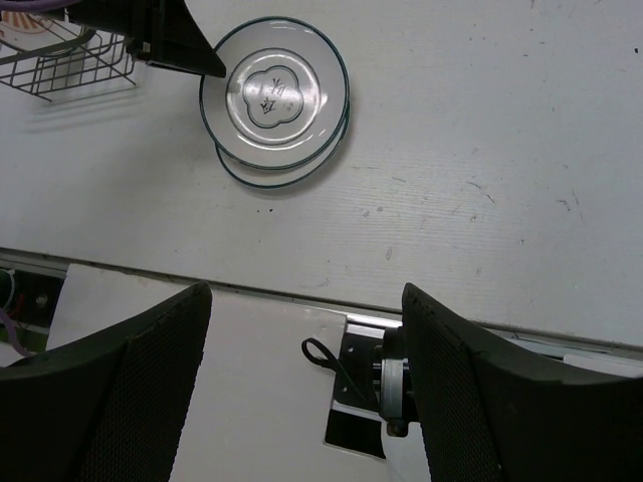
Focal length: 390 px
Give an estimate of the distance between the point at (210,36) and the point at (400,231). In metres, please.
About 0.417 metres
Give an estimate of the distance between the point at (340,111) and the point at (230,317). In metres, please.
About 0.275 metres
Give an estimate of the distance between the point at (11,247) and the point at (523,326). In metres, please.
About 0.719 metres
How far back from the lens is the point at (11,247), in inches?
About 23.9 inches
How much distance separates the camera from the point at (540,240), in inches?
About 15.0 inches
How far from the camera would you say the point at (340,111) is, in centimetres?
About 46.8 centimetres
